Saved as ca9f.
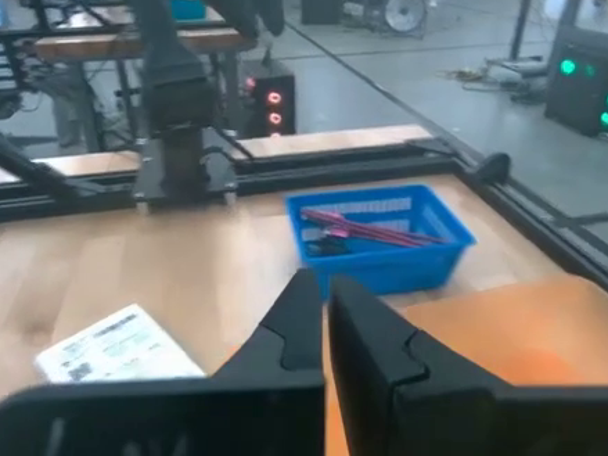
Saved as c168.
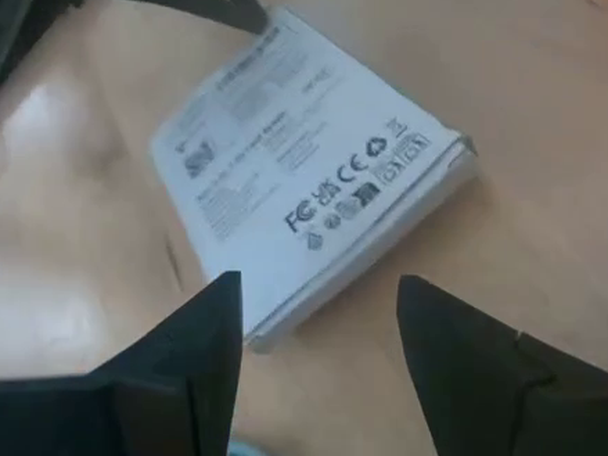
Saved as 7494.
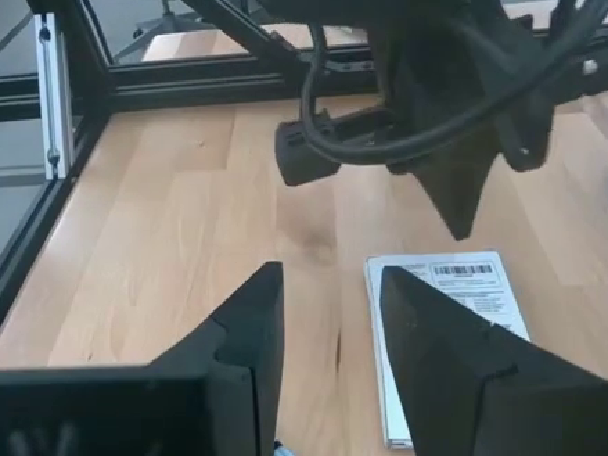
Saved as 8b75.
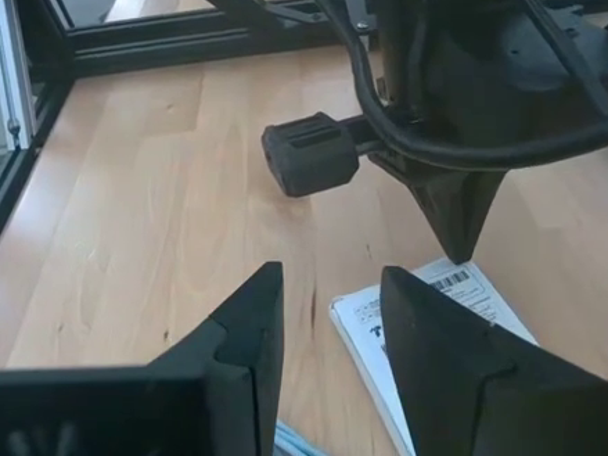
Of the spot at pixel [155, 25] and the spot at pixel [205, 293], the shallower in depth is the spot at pixel [205, 293].
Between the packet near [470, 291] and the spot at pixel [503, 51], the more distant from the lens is the packet near [470, 291].
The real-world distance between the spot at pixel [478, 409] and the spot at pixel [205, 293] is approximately 0.8 ft.
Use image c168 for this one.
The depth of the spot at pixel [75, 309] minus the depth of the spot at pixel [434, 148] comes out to 0.3 ft.
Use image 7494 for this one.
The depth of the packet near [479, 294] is 0.9 ft.
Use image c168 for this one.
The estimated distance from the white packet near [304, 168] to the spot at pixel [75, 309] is 0.5 ft.
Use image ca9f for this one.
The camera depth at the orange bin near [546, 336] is 1.2 ft.
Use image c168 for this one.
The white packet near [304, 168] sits 0.5 ft from the camera.
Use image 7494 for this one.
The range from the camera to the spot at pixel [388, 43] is 0.7 ft.
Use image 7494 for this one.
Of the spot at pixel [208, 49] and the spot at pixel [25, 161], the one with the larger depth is the spot at pixel [25, 161].
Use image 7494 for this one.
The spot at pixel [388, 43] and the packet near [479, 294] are 0.5 ft apart.
